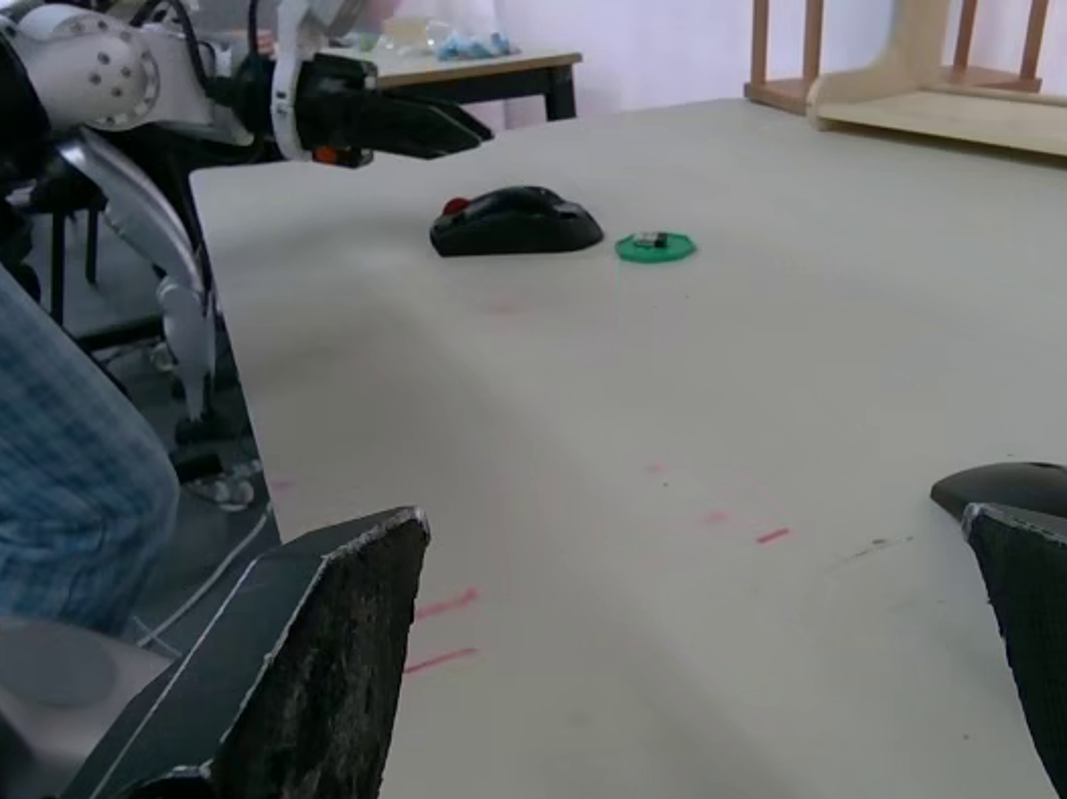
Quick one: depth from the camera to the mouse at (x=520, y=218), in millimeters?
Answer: It's roughly 494 millimeters from the lens.
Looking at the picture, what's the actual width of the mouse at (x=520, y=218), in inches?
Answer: I'd estimate 1.6 inches.
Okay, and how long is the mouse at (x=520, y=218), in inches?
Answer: around 4.0 inches
